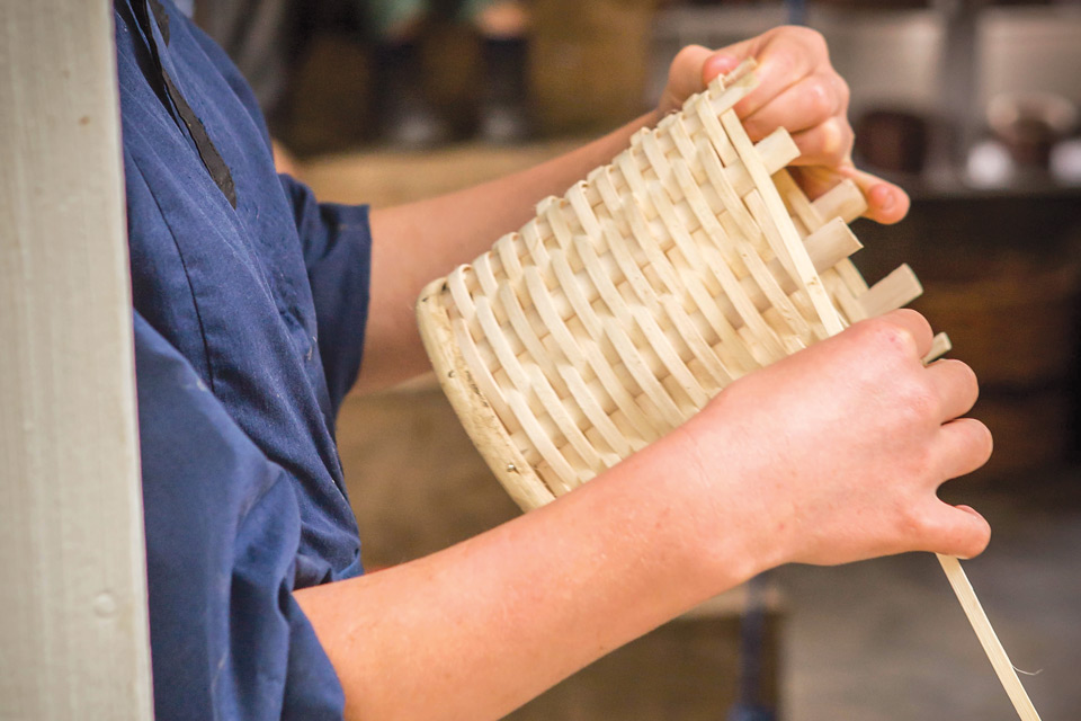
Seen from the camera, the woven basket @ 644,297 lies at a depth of 18.4 inches.
